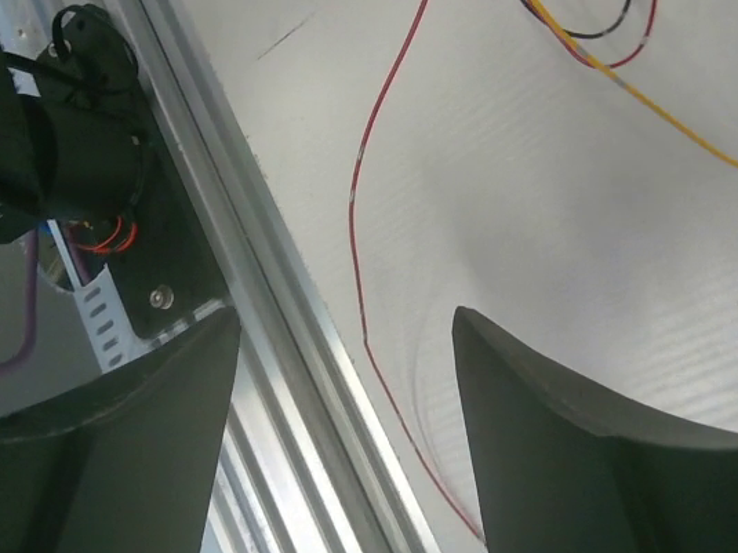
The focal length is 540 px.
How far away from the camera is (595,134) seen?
21.4 cm

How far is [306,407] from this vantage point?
0.907 ft

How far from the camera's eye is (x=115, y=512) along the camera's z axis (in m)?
0.073

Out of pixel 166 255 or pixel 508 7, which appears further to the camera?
pixel 166 255

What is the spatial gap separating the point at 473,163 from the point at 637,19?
0.080 meters

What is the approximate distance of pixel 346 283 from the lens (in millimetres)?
263

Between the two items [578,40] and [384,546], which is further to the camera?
[384,546]

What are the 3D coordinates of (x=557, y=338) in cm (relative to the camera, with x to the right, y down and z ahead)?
(7.8, 2.5, 22.5)

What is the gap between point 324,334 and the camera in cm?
26.9

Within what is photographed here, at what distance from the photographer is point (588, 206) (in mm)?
217

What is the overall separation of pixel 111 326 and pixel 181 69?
0.531 feet

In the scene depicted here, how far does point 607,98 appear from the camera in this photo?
0.211 meters

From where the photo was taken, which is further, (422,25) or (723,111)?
(422,25)

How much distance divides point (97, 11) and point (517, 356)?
325 millimetres

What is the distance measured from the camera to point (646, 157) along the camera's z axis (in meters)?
0.207

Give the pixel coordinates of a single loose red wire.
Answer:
(356, 177)

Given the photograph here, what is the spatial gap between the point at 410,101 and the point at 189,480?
7.49 inches

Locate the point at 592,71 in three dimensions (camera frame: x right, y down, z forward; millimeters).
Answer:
(88, -81, 212)
